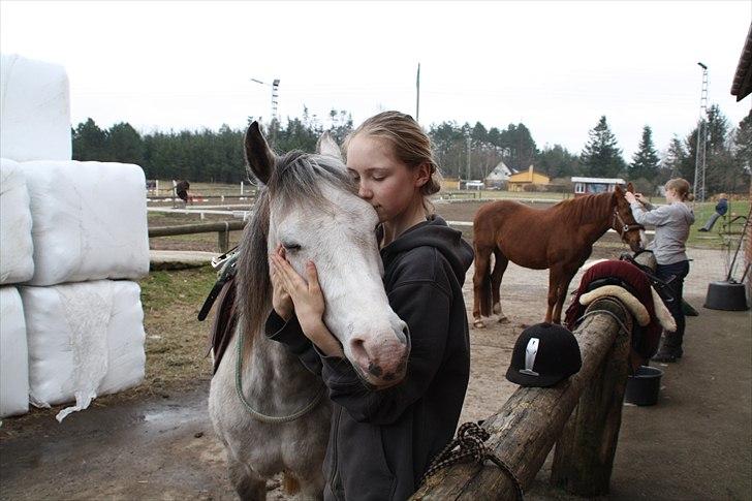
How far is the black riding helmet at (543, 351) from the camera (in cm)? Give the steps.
Opposite edges: (510, 359), (581, 359)
Physical span ≈ 25.4 cm
Span in pixels = 581 - 510 = 71 px
Focal length ≈ 550 px
Depth = focal length * physical span / span in pixels = 550 * 25.4 / 71 = 196.8 cm
